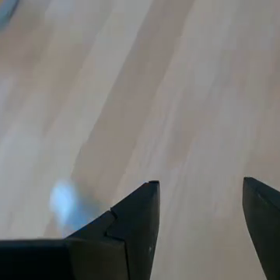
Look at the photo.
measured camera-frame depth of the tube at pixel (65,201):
19 cm
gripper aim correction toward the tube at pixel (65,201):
left: 9 cm; down: 5 cm
